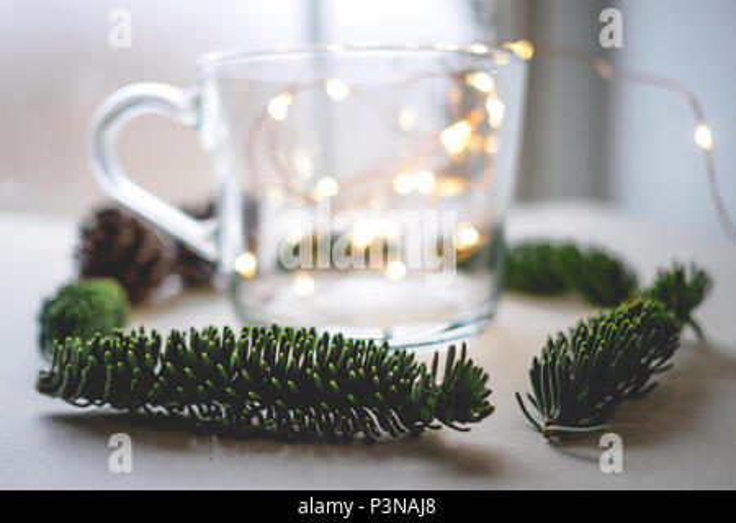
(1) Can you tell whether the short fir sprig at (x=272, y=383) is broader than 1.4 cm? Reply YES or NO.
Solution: YES
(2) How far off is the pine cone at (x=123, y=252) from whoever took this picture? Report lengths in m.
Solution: roughly 0.371 m
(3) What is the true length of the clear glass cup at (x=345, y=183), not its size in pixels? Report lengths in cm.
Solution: roughly 13.0 cm
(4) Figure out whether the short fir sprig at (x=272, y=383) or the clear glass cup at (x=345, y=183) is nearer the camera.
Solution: the short fir sprig
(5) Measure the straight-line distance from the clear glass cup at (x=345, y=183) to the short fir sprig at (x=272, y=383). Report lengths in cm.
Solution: roughly 10.5 cm
